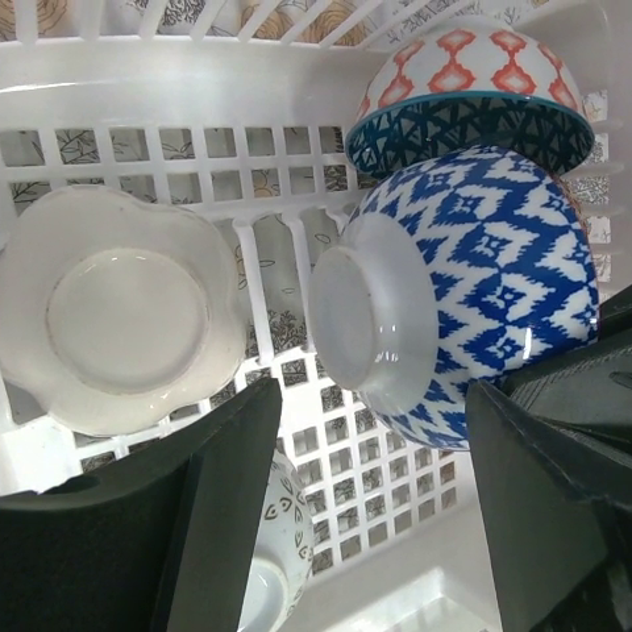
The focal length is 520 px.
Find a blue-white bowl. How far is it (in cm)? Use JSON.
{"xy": [457, 282], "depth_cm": 14.4}
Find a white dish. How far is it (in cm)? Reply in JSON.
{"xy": [109, 295], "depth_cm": 17.5}
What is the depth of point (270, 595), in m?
0.228
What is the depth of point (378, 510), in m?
0.324
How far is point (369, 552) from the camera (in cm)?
32.4
